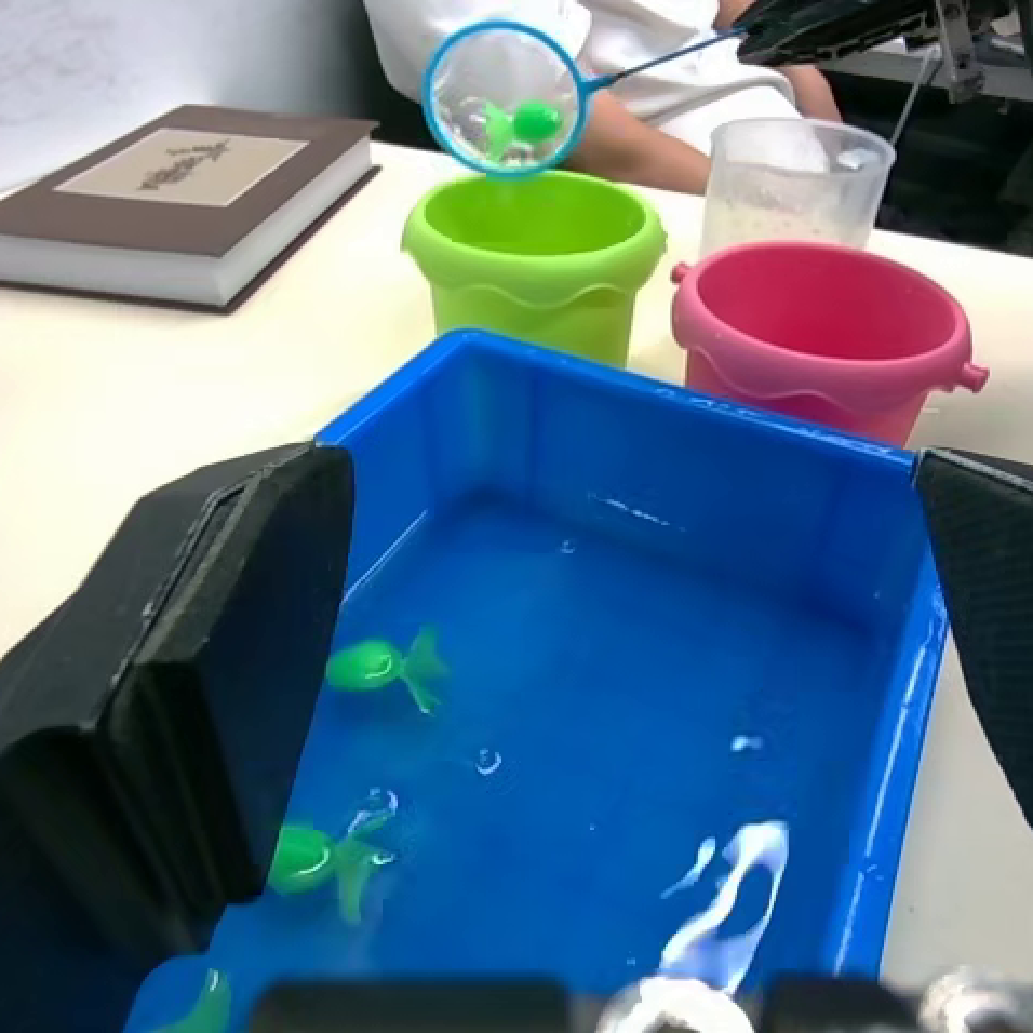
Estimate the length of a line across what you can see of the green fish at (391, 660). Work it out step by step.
Actual span ≈ 3.1 cm
Edge pixels: (348, 647), (443, 676)
Span in pixels = √((443 − 348)² + (676 − 647)²) = 99 px
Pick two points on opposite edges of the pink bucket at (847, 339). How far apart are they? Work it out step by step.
Actual span ≈ 11.4 cm
Edge pixels: (678, 293), (987, 377)
Span in pixels = √((987 − 678)² + (377 − 293)²) = 320 px
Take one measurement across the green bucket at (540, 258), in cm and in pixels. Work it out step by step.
Actual span ≈ 10.1 cm
Edge pixels: (404, 232), (648, 280)
Span in pixels = √((648 − 404)² + (280 − 232)²) = 249 px
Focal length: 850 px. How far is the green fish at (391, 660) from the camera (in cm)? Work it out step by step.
Distance = focal length × actual span ÷ span in pixels = 850 × 3.1 ÷ 99 = 26.6 cm
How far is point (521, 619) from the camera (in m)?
0.293
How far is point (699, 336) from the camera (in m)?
0.300
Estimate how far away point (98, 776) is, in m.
0.055
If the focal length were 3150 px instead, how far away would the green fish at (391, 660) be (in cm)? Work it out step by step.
Distance = focal length × actual span ÷ span in pixels = 3150 × 3.1 ÷ 99 = 98.6 cm
